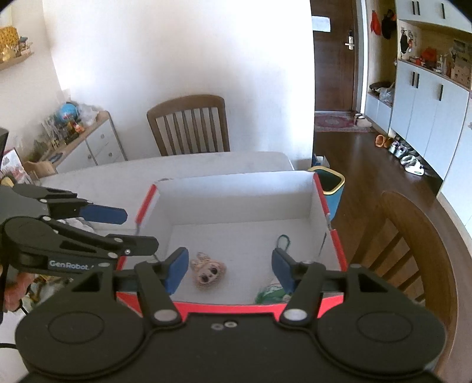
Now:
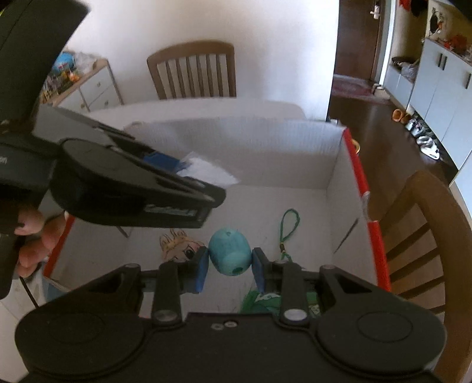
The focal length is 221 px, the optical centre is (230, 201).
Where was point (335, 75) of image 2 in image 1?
[317, 112]
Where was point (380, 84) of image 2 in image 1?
[362, 113]
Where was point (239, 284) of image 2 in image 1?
[250, 290]
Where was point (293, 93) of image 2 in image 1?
[279, 136]
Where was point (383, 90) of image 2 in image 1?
[364, 119]
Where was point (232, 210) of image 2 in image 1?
[239, 240]
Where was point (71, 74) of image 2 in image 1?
[77, 125]
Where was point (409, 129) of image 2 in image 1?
[392, 152]
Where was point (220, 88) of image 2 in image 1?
[213, 136]
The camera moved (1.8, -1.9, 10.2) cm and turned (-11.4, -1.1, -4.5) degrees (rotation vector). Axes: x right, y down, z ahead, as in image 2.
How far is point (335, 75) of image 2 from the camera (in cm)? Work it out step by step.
In image 1: (317, 112)
Lens distortion: too large to triangulate
Depth by eye ≈ 214.5 cm
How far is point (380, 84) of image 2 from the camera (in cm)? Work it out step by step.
In image 1: (362, 113)
Lens distortion: too large to triangulate
Depth by eye ≈ 195.9 cm
